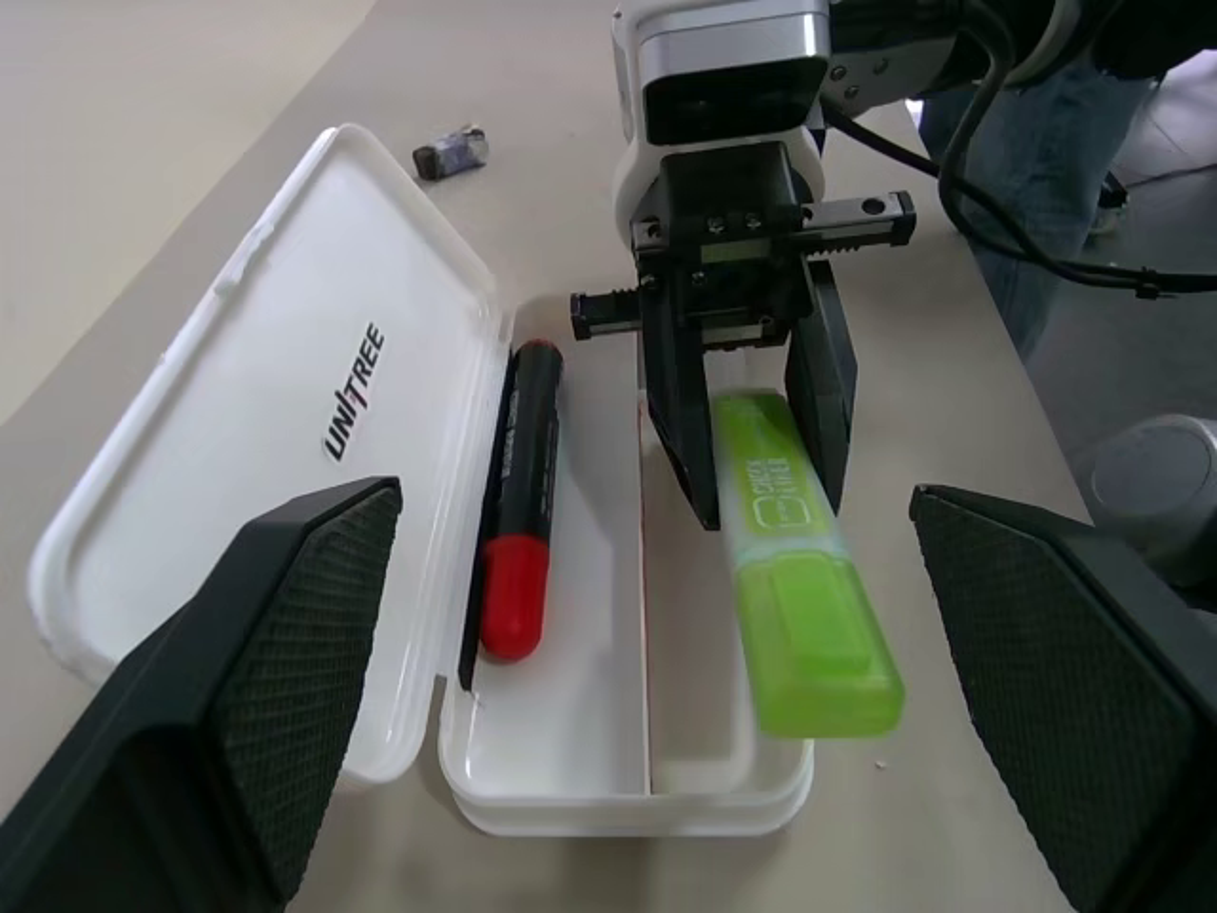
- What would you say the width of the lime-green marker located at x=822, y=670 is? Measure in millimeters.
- 24 millimeters, roughly.
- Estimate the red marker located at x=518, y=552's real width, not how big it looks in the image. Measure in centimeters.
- 1.6 centimeters, roughly.
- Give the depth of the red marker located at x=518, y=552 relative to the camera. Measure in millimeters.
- Its depth is about 215 millimeters.
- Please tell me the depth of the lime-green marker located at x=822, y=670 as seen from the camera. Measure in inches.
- The depth is 5.2 inches.
